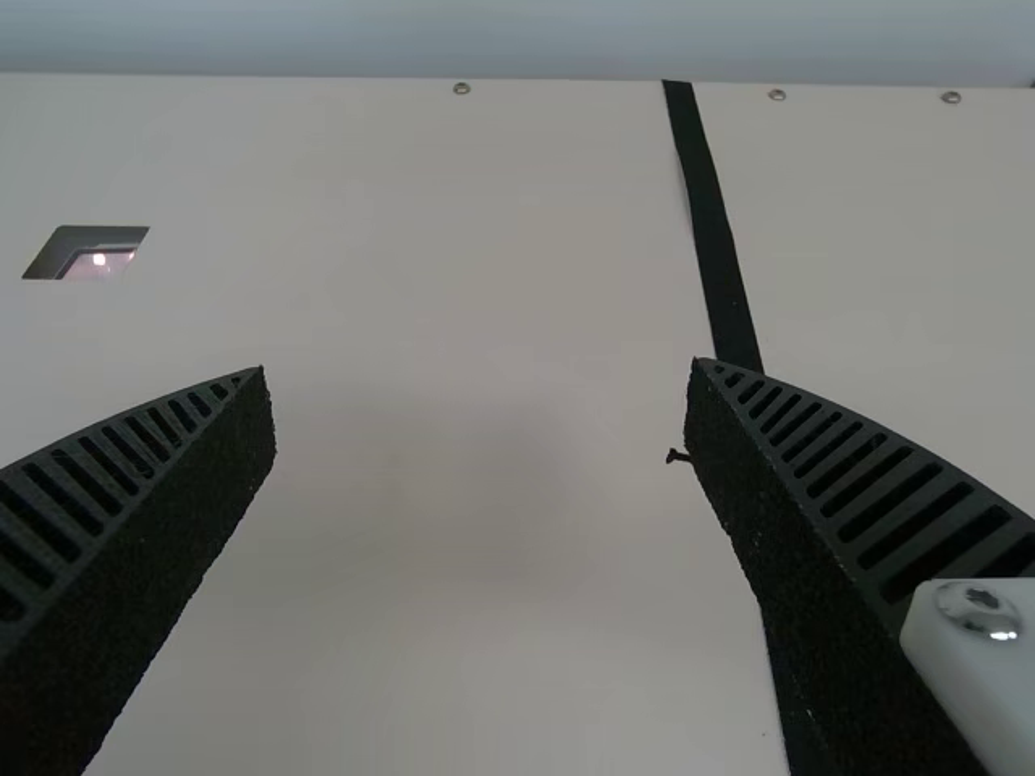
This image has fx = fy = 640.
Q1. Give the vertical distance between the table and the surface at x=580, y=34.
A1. 1.8cm

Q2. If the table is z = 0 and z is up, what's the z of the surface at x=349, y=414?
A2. 0.0cm

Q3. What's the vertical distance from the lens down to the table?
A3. 27.1cm

